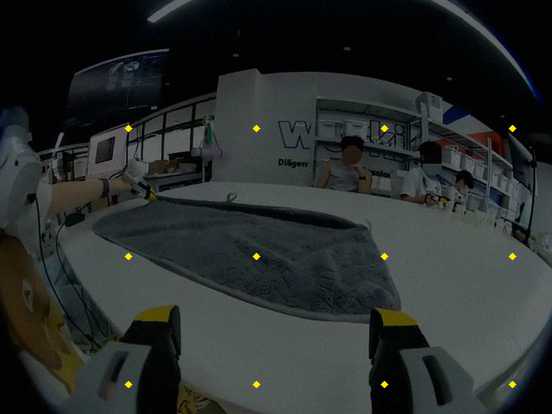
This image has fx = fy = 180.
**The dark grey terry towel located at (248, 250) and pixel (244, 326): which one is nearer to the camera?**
Pixel (244, 326).

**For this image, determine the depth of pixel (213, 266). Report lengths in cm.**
23.4 centimetres.

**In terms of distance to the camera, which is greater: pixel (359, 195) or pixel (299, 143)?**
Pixel (299, 143).

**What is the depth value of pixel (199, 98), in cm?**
354.5 centimetres.

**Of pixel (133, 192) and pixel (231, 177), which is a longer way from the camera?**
Pixel (231, 177).

